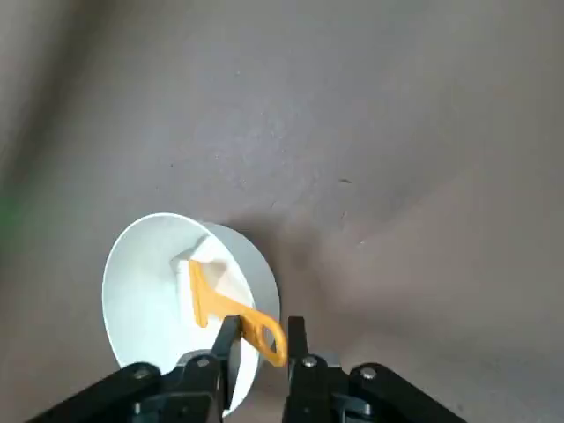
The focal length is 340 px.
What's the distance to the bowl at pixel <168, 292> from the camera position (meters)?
0.236 m
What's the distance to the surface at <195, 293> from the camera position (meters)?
0.211 m
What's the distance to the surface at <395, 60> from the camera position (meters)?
0.171 m
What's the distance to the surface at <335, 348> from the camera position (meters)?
0.196 m
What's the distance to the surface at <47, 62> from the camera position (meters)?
0.306 m
